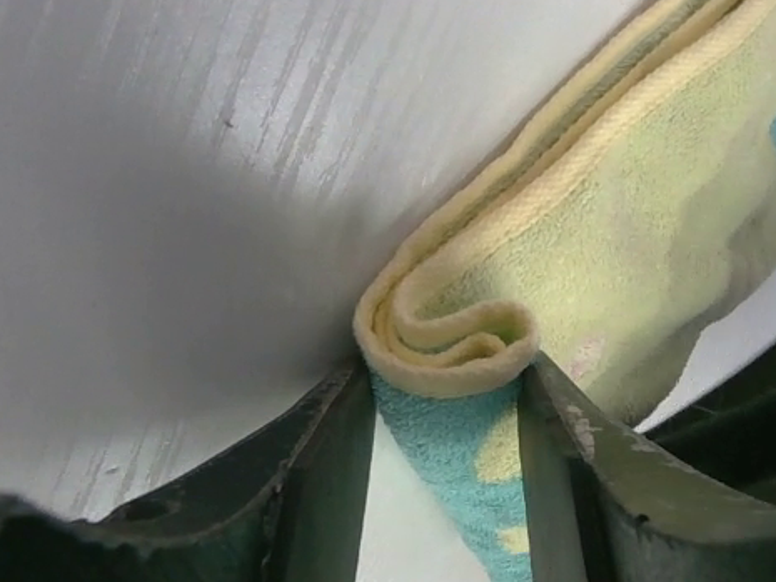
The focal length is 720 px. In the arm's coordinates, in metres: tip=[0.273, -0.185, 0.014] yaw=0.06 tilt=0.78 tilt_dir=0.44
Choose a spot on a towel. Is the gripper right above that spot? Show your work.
Towel: pixel (656, 189)
Where the gripper would land: (439, 364)
Error right in the picture ≈ 0.067 m
Error up in the picture ≈ 0.017 m
Picture right, in the arm's axes = (cos(yaw), sin(yaw)) = (cos(0.06), sin(0.06)) = (0.998, 0.060)
Picture up, in the arm's axes = (-sin(yaw), cos(yaw)) = (-0.060, 0.998)
Move = error right · picture right + error up · picture up = 0.067 · (0.998, 0.060) + 0.017 · (-0.060, 0.998) = (0.066, 0.021) m
Goal = tip + move = (0.273, -0.185) + (0.066, 0.021) = (0.339, -0.164) m
Distance to move = √(0.066² + 0.021²) = 0.069 m
Lined up (within 0.02 m)? 0.069 ≥ 0.02, so no
